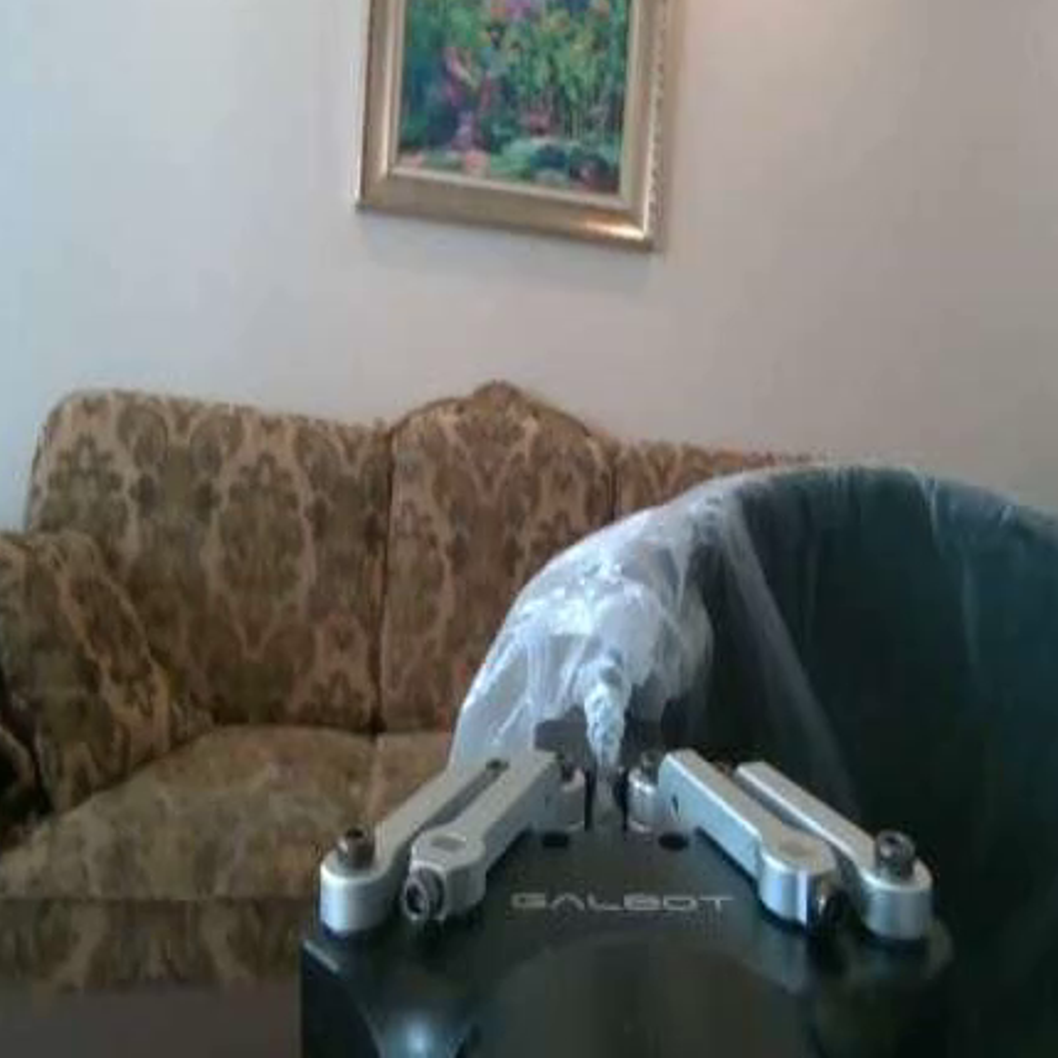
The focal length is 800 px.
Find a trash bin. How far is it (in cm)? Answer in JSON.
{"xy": [990, 716], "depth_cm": 26.3}
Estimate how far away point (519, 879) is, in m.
0.15
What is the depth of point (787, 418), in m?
2.32
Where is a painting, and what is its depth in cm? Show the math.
Position in the image: (509, 62)
Endpoints: (368, 52), (668, 70)
Span in pixels = √((668 − 368)² + (70 − 52)²) = 301 px
True span ≈ 81.4 cm
Depth = focal length × true span ÷ span in pixels = 800 × 81.4 ÷ 301 = 216.3 cm
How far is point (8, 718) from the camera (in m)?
1.24
